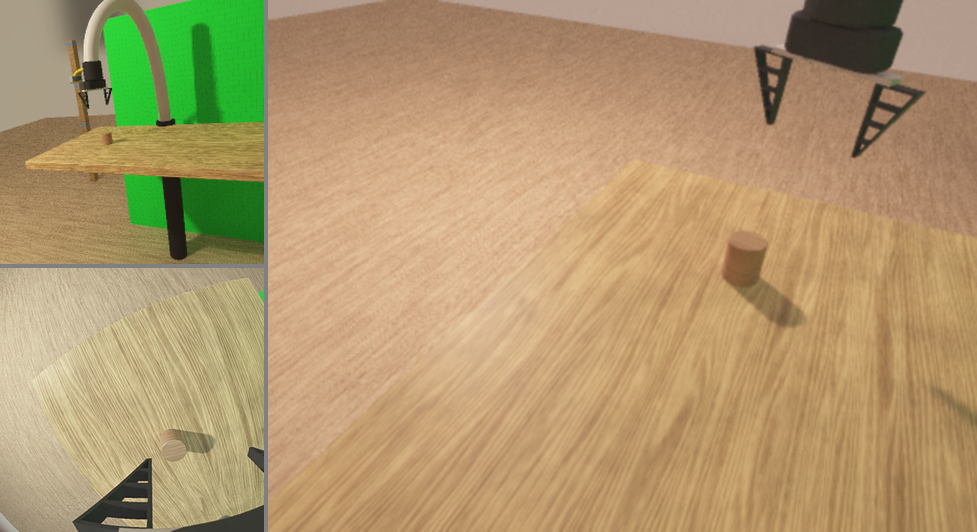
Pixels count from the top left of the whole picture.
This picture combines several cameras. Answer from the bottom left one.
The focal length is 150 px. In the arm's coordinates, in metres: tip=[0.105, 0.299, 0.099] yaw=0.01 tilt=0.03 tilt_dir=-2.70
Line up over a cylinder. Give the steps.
Cylinder: pixel (173, 445)
Going straight down, the gripper lands at: (178, 412)
Offset right in the image ~ -0.014 m
Offset up in the image ~ -0.038 m
Image right, in the arm's axes = (cos(yaw), sin(yaw)) = (cos(0.01), sin(0.01)) = (1.000, 0.010)
Image up, in the arm's axes = (-sin(yaw), cos(yaw)) = (-0.010, 1.000)
Move = offset right * image right + offset up * image up = -0.014 * (1.000, 0.010) + (-0.038) * (-0.010, 1.000) = (-0.014, -0.038) m
Target = tip + move = (0.105, 0.299) + (-0.014, -0.038) = (0.091, 0.261) m
Length of the move = sqrt((-0.014)**2 + (-0.038)**2) = 0.040 m
Already lined up (within 0.02 m)? 0.040 >= 0.02, so no
